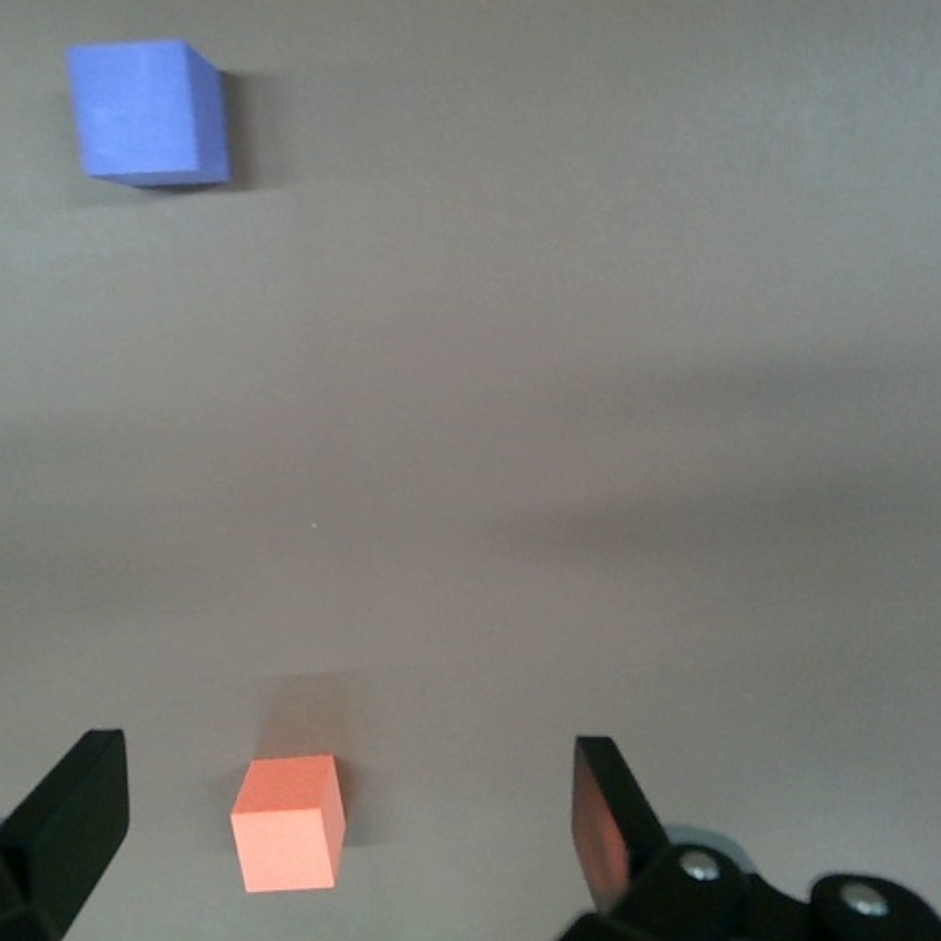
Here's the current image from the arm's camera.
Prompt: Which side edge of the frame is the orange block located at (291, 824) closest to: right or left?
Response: left

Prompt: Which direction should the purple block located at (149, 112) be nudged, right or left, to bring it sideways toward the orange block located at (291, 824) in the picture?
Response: right

